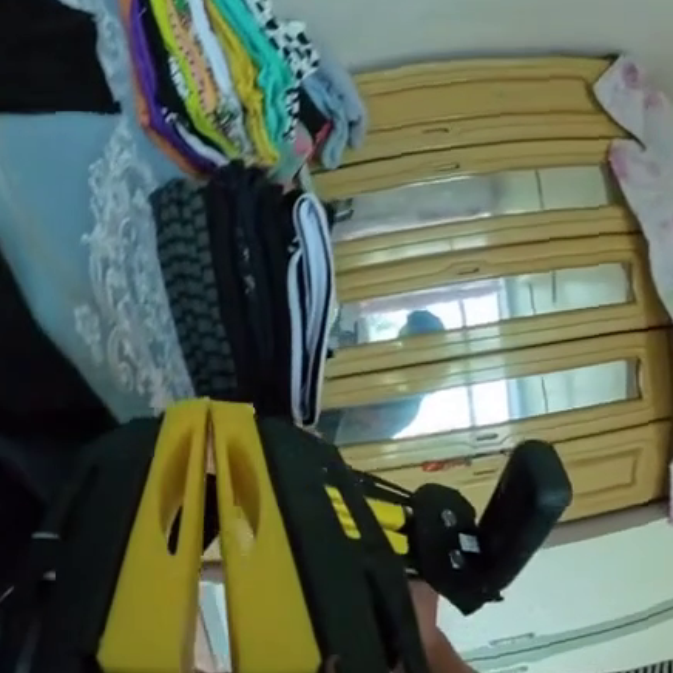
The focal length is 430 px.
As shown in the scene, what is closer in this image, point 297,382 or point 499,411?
point 297,382

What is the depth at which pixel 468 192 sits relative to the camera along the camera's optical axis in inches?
72.37

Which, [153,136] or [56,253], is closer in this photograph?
[56,253]

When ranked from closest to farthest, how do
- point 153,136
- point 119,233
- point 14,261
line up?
1. point 14,261
2. point 119,233
3. point 153,136

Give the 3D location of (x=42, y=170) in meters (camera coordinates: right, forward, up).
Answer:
(-0.294, 0.377, 0.193)

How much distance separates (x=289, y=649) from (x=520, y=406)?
6.976 ft

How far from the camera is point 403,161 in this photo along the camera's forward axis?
175.9cm

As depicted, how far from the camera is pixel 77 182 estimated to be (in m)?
0.449

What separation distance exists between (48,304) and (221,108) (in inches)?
21.79

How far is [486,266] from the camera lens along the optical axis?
1.837 meters

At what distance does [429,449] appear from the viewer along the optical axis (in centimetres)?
197.6

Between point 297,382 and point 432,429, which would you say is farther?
point 432,429

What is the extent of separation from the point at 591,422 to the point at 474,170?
1231 millimetres

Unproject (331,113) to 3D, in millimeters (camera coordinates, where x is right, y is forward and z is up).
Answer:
(16, 1331, 710)

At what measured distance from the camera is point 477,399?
6.494ft

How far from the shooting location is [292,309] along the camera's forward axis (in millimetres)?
711

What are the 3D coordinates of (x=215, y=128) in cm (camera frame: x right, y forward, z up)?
(-21.0, 78.4, 41.0)

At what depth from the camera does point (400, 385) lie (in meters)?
1.954

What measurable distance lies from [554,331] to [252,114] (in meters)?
1.623

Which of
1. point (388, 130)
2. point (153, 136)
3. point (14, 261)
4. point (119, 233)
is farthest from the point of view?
point (388, 130)

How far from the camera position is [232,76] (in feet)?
2.326

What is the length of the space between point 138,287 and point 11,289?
0.929 feet

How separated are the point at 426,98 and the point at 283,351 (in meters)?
1.542
